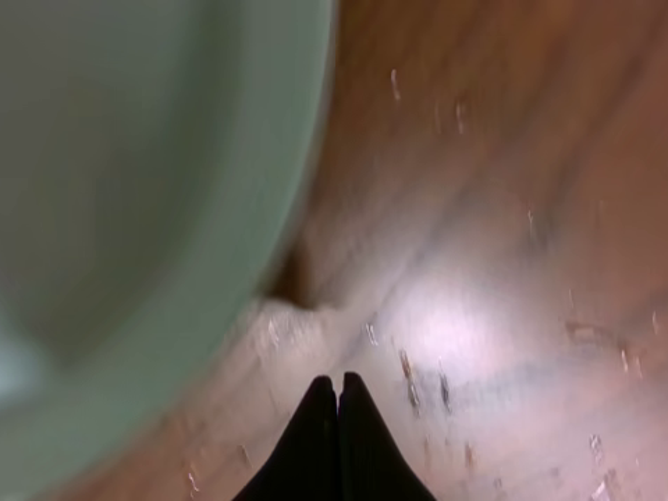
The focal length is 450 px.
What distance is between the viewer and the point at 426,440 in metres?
0.14

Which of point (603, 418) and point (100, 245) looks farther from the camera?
point (603, 418)

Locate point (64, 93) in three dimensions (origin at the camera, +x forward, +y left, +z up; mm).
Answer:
(96, 58, 34)

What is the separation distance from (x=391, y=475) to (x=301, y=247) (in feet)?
0.21

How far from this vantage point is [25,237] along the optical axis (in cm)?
10.5

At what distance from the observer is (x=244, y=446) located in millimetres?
130

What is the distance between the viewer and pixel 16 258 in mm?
106

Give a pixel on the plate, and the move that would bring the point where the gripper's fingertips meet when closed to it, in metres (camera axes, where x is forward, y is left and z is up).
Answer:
[73, 181], offset (0.007, 0.059, 0.050)

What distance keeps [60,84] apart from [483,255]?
0.11 metres

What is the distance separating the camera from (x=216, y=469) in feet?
0.43

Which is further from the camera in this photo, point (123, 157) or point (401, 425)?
point (401, 425)

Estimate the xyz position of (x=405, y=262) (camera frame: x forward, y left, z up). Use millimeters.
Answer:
(115, -18, -3)

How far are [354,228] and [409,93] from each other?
3.4cm

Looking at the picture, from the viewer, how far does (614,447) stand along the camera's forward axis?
0.460ft

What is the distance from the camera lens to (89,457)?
12.5 cm

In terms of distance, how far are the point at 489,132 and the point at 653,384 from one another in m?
0.09

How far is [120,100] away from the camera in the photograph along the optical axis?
9.8 cm
